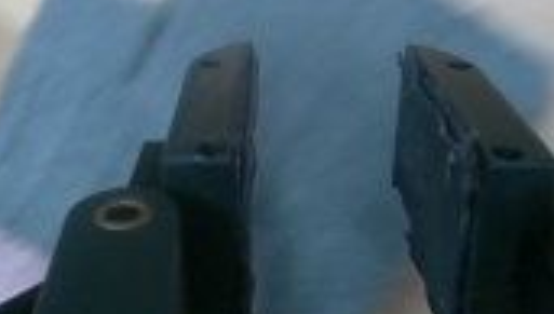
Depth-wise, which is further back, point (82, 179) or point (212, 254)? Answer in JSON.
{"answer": "point (82, 179)"}
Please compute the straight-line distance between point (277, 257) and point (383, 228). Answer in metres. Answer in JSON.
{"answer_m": 0.024}
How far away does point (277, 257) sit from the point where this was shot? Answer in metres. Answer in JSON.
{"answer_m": 0.154}
